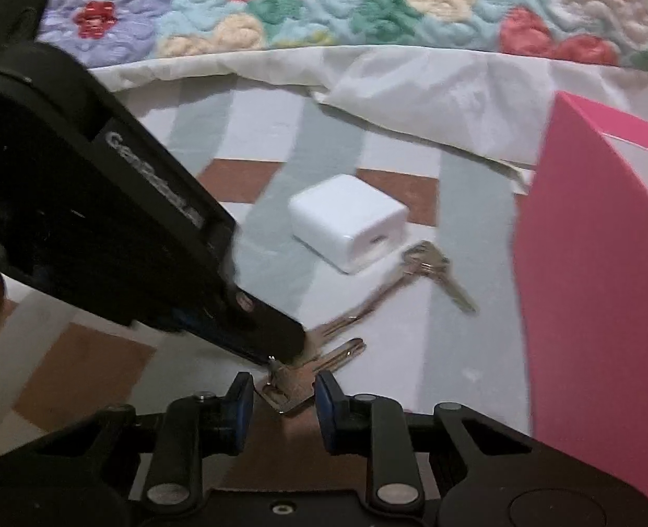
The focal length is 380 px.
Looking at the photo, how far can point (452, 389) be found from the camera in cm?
17.0

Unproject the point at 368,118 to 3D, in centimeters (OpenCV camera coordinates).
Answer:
(4.2, -13.2, 33.4)

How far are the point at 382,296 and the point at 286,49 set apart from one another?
24.9 cm

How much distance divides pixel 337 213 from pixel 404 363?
0.09 m

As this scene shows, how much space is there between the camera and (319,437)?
0.15m

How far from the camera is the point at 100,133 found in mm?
68

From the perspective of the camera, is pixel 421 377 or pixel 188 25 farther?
pixel 188 25

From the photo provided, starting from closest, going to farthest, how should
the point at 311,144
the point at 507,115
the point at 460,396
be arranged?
the point at 460,396 → the point at 507,115 → the point at 311,144

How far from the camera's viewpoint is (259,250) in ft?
0.81

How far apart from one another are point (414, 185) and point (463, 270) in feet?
0.32

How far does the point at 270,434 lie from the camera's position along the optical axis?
0.16m

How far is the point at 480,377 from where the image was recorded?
0.17m

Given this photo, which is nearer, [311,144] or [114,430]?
[114,430]

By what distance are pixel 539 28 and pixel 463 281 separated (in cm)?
21.9

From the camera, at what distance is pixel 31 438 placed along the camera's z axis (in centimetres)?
14.5

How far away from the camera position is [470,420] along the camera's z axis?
82 mm

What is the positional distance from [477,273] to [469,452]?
0.17 metres

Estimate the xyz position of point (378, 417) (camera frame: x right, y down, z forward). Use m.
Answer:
(0.013, 0.035, 0.085)

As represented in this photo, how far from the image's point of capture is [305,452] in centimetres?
15.0

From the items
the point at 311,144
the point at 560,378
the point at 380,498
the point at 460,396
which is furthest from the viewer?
the point at 311,144

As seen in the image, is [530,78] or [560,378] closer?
[560,378]

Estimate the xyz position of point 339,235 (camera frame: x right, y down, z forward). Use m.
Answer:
(0.009, -0.015, 0.211)

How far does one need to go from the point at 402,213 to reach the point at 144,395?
176 millimetres
